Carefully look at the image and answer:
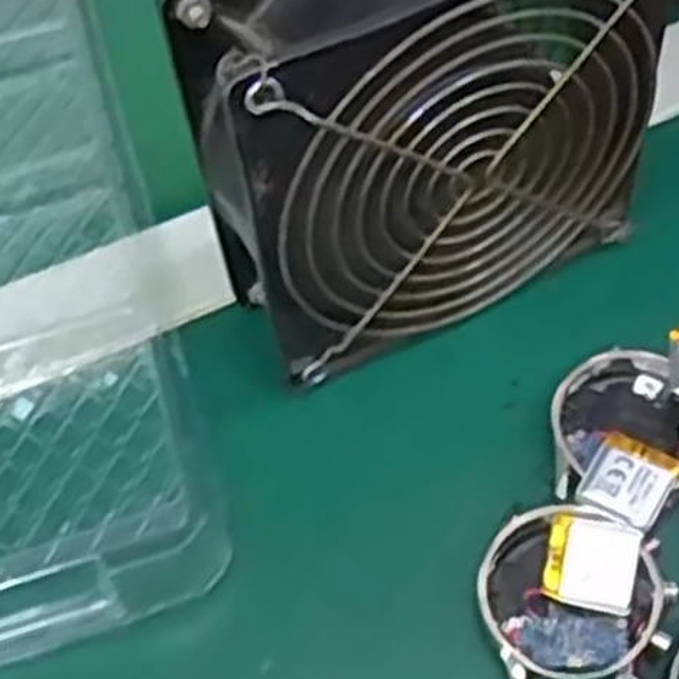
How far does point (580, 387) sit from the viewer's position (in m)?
0.315

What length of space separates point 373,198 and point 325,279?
0.086 feet

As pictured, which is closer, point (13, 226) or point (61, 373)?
point (61, 373)

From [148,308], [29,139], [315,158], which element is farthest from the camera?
[29,139]

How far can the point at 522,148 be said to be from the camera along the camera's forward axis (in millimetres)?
289

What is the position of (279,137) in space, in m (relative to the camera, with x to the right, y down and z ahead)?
(-0.013, -0.045, 0.247)

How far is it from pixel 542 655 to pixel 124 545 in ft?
0.363

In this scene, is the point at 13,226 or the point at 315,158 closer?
the point at 315,158

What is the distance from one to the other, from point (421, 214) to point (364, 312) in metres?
0.033

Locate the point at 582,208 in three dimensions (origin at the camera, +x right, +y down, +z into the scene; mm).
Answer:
(72, -39, 322)

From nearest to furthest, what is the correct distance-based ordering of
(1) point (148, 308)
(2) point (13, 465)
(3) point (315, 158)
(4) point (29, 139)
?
(3) point (315, 158)
(2) point (13, 465)
(1) point (148, 308)
(4) point (29, 139)

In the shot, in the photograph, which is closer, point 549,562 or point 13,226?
point 549,562

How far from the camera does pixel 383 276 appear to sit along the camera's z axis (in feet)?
0.984

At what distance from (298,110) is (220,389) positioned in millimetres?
113

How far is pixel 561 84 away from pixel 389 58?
5.7 cm

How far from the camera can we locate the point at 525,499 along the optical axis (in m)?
0.302

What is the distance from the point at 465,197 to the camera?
293mm

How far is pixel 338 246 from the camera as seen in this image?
0.925 feet

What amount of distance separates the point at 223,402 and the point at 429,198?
0.088 meters

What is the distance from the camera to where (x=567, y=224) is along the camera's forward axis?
12.72 inches

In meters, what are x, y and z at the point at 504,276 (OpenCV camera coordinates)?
(0.049, -0.019, 0.325)

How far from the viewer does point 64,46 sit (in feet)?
1.367

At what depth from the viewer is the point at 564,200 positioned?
31.3 centimetres
